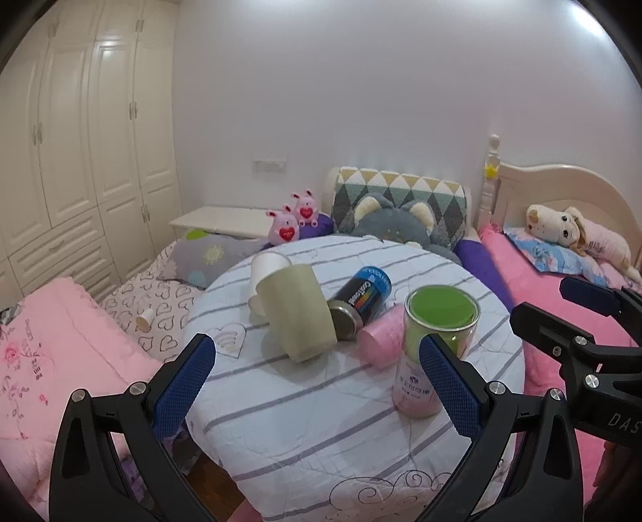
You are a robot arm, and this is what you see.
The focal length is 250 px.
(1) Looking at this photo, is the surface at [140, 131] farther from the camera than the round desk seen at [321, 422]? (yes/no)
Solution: yes
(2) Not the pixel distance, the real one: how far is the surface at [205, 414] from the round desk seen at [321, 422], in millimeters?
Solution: It's about 126 mm.
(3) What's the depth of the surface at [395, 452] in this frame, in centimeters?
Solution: It's roughly 17.6 cm from the lens.
